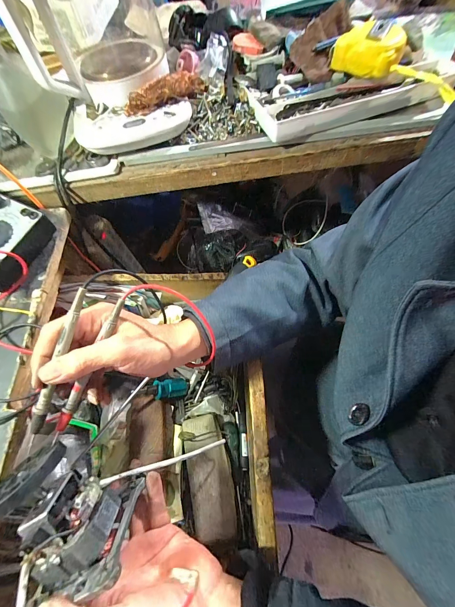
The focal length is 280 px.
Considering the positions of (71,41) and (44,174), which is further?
(71,41)

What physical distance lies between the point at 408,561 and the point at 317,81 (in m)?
0.548

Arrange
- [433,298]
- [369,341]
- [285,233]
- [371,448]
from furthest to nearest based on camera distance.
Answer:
[285,233] → [371,448] → [369,341] → [433,298]

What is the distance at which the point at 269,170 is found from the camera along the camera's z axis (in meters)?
0.405

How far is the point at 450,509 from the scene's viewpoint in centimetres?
22.5

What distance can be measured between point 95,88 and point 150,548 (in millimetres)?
560

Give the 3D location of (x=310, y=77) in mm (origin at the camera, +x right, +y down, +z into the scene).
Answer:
(118, -320, 398)

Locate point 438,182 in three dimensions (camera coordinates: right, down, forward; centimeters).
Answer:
(16.4, -9.4, 21.9)

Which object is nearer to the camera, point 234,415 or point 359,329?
point 359,329

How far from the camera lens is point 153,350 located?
0.265 meters

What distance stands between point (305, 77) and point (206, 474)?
0.572 metres

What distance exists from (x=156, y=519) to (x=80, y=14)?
677 millimetres

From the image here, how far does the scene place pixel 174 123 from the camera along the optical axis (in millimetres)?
385

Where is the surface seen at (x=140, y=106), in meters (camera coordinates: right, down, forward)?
(-0.123, -0.277, 0.395)

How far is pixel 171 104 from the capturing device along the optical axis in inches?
15.85

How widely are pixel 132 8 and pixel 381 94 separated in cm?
39.7

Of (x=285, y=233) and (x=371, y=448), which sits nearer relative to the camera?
(x=371, y=448)

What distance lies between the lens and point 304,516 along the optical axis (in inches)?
19.19

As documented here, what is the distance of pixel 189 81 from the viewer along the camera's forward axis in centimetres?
40.3

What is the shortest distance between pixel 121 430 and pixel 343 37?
2.044ft

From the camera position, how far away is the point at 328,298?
375 millimetres

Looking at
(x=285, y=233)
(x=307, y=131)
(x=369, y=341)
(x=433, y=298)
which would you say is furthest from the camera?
(x=285, y=233)

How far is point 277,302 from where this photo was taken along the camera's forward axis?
1.142ft
